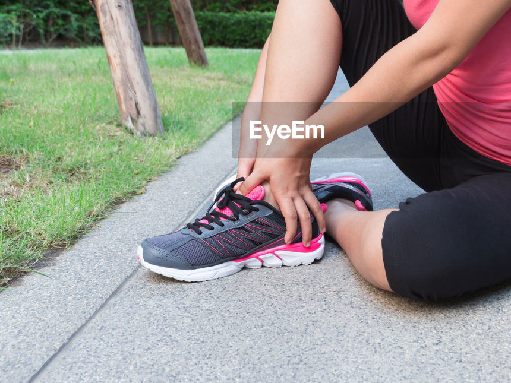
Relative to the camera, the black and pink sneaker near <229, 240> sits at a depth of 103.4 centimetres.
